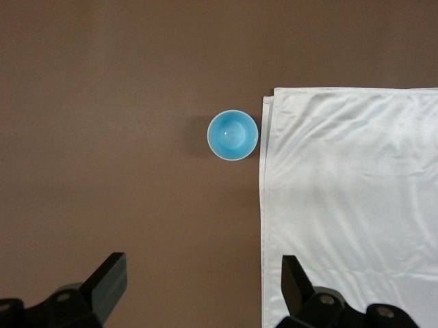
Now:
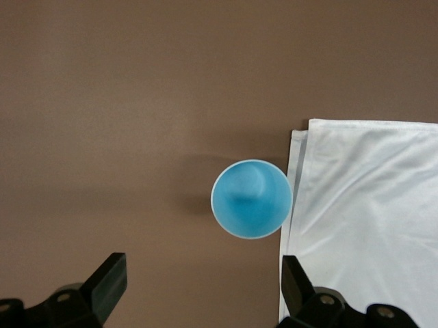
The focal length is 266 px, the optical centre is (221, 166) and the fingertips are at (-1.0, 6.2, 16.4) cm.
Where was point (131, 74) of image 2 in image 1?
[153, 63]
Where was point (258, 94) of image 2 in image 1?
[239, 72]
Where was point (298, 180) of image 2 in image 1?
[268, 131]
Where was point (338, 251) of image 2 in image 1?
[299, 180]
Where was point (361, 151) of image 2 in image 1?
[311, 108]
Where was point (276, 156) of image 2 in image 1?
[253, 115]
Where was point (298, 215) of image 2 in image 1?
[270, 155]
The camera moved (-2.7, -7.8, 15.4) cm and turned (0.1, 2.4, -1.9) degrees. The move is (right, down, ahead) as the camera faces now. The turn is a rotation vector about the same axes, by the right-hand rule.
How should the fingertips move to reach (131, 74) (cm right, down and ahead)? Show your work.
Same point in image 1: (153, 63)
Lens distortion: small
Without the rotation = (153, 63) rotated by (-0.1, -2.4, 1.9) degrees = (145, 60)
Shift in x = 145 - 131 = 14 px
Pixels from centre = 145 - 221 = -76 px
Depth = (focal length * move right - pixels from centre * move ahead) / shift = (266 * (-2.7) - (-76) * 15.4) / 14 = (-718.2 - (-1170.4)) / 14 = 452.2 / 14 = 32.3 cm
Right of the camera: about -11.0 cm
Down from the camera: about -11.4 cm
Offset = (right, down, depth) - fingertips = (-11.0, -11.4, 32.3) - (-1.0, 6.2, 16.4) = (-10.0, -17.6, 15.9) cm
Would closing now pinch that exact spot? no
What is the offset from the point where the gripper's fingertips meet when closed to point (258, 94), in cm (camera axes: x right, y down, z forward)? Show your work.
Same point in image 1: (239, 72)
Lens distortion: small
Without the rotation = (239, 72) rotated by (-0.1, -2.4, 1.9) degrees = (231, 73)
Shift in x = 231 - 258 = -27 px
Pixels from centre = 231 - 221 = 10 px
Depth = (focal length * move right - pixels from centre * move ahead) / shift = (266 * (-2.7) - 10 * 15.4) / (-27) = (-718.2 - 154) / (-27) = -872.2 / (-27) = 32.3 cm
Right of the camera = (x - centre x) * depth / focal length = (258 - 221) * 32.3 / 266 = 4.5 cm
Down from the camera = (y - centre y) * depth / focal length = (94 - 166) * 32.3 / 266 = -8.7 cm
Offset = (right, down, depth) - fingertips = (4.5, -8.7, 32.3) - (-1.0, 6.2, 16.4) = (5.5, -14.9, 15.9) cm
Would closing now pinch that exact spot? no
